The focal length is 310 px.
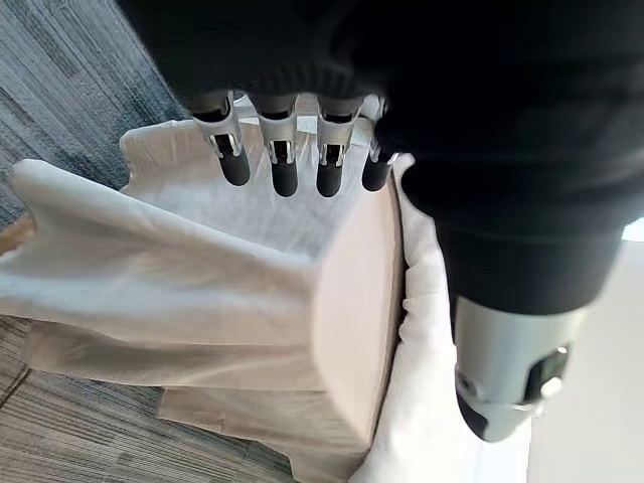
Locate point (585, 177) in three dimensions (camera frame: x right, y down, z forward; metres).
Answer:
(0.041, -0.013, 0.050)

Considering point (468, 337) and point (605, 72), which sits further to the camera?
point (468, 337)

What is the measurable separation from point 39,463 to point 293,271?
0.687 meters

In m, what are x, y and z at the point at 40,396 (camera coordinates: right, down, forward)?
(-0.515, 0.247, 0.557)

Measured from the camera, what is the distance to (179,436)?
809 millimetres

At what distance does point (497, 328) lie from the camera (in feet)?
0.234

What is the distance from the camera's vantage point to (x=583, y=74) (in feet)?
0.143

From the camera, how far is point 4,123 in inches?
18.78

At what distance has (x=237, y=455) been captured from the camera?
1.007 meters

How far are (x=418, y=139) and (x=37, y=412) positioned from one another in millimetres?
789

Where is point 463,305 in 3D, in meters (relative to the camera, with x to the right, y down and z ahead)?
(0.032, 0.011, 0.076)

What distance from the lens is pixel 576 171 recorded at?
1.95 inches

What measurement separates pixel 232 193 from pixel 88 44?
0.491m

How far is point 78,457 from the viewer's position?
617 mm

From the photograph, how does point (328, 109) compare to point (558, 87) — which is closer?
point (558, 87)

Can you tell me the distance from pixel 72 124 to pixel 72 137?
0.023m

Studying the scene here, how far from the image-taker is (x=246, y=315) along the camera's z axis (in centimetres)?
26.7

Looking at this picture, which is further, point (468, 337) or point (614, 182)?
point (468, 337)

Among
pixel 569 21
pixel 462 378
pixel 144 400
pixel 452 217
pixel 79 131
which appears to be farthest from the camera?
pixel 144 400

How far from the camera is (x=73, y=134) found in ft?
1.815

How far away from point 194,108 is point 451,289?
0.332 ft

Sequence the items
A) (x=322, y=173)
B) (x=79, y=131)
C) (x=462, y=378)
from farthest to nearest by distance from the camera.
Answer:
(x=79, y=131), (x=322, y=173), (x=462, y=378)

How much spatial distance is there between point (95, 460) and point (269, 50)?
0.874 meters
